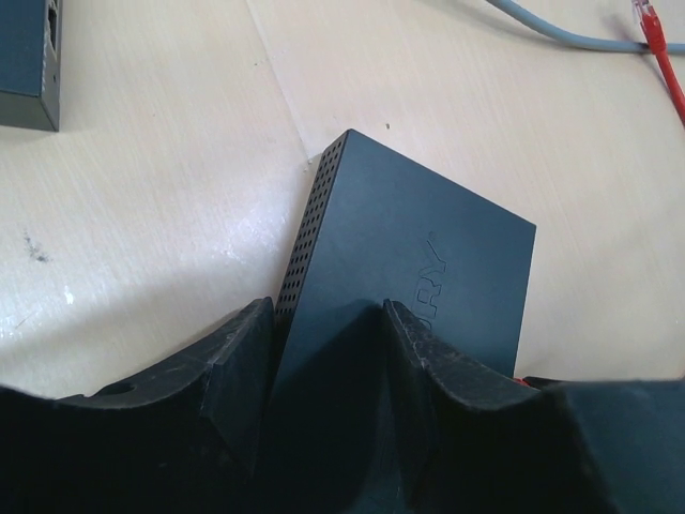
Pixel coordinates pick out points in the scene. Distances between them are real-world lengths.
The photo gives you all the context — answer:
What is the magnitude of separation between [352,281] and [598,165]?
7.82 inches

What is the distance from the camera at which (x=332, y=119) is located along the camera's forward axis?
0.176 metres

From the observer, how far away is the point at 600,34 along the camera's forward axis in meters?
0.269

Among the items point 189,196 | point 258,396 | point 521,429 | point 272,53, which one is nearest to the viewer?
point 521,429

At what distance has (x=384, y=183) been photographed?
0.152 metres

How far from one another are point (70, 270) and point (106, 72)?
68mm

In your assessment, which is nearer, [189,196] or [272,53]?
[189,196]

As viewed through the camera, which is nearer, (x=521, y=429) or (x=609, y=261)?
(x=521, y=429)

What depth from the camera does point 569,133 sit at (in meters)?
0.243

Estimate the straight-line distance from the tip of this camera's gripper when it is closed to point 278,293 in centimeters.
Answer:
2.1

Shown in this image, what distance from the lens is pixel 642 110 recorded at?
0.916 ft

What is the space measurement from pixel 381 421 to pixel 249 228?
83 millimetres

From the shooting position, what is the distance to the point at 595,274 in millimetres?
239

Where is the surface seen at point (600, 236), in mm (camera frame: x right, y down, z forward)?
(150, -16, 244)

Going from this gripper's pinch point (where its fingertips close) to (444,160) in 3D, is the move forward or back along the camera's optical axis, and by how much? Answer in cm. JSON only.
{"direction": "forward", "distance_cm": 5.0}

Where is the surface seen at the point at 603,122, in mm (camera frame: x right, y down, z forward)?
(161, -88, 259)

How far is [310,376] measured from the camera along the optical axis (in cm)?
13.4

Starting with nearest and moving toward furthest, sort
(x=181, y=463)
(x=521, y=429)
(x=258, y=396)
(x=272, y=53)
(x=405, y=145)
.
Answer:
1. (x=521, y=429)
2. (x=181, y=463)
3. (x=258, y=396)
4. (x=272, y=53)
5. (x=405, y=145)

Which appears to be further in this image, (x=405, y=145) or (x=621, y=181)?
(x=621, y=181)

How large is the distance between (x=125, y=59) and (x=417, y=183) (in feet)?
0.367

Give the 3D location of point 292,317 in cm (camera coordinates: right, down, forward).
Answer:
(-1.7, 1.7, 13.2)

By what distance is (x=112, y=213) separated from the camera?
13.6 centimetres

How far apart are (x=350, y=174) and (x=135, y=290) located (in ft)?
0.269

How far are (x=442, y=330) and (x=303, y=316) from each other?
0.055m

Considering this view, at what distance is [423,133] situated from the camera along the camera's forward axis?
19.6 cm

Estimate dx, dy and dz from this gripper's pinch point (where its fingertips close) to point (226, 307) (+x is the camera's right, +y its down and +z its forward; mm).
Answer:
(-36, 0, -1)

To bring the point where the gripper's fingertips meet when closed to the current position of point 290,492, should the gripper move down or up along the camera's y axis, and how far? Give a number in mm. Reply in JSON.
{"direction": "down", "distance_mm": 55}
